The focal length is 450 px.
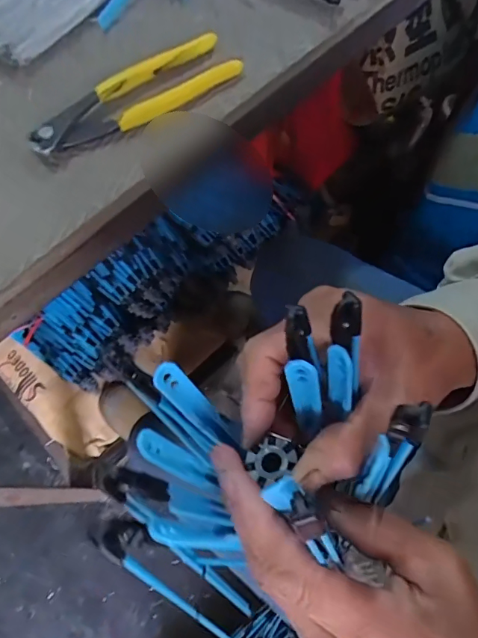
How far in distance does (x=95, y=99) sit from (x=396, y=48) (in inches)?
18.89

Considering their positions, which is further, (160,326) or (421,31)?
(160,326)

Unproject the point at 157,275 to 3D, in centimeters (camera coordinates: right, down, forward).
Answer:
(-12.6, -6.7, 69.2)

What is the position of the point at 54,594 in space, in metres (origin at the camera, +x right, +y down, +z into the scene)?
(-0.361, 0.539, 0.880)

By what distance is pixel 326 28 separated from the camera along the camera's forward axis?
0.363 m

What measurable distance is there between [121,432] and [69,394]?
0.127 m

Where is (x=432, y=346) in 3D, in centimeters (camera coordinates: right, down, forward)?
(8.5, 1.2, 19.9)

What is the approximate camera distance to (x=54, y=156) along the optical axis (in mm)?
323

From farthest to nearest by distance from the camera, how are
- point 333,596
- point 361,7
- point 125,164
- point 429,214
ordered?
point 429,214, point 361,7, point 125,164, point 333,596

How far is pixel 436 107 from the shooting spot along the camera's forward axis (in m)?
1.016

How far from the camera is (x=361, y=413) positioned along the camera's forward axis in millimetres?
185

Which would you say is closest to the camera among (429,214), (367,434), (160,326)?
(367,434)

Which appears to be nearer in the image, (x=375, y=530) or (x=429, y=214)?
(x=375, y=530)

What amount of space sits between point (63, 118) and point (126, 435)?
0.626 metres

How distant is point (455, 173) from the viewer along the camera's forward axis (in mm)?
640

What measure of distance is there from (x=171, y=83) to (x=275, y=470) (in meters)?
0.301

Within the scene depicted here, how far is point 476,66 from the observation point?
0.706 m

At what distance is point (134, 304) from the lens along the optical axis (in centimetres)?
68.7

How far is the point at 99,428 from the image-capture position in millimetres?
847

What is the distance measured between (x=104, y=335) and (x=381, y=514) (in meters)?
0.578

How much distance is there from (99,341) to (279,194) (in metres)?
0.436

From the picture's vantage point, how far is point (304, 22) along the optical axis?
360 millimetres

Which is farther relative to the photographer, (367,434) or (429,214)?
(429,214)
